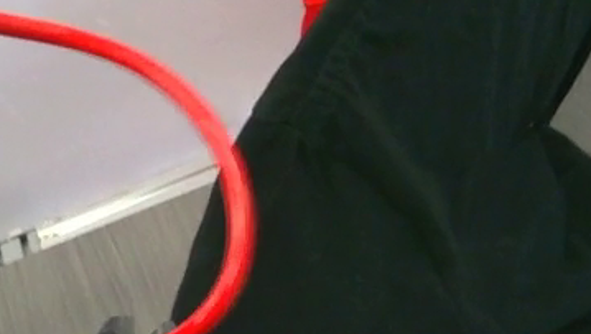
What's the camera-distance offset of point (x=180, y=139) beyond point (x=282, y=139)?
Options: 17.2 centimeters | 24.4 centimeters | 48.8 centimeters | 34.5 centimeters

48.8 centimeters

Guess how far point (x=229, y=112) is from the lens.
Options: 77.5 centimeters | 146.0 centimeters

77.5 centimeters

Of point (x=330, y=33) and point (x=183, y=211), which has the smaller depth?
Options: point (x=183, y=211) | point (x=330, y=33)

point (x=330, y=33)

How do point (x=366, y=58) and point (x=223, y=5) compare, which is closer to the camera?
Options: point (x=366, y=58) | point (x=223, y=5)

point (x=366, y=58)

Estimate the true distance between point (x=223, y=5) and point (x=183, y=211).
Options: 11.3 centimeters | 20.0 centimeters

20.0 centimeters

